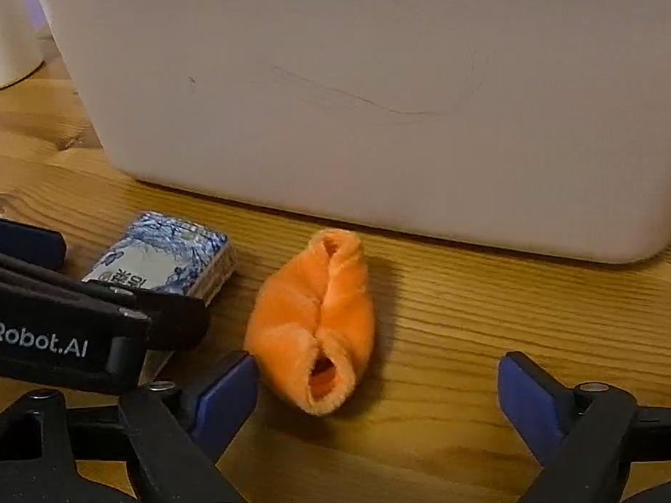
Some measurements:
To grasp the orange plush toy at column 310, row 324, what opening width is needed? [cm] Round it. Just about 4 cm.
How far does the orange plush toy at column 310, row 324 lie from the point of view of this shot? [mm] Close to 159 mm.
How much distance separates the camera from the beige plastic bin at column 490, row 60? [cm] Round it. I'd estimate 14 cm.
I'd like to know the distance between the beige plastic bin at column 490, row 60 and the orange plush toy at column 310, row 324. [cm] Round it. It's about 9 cm.
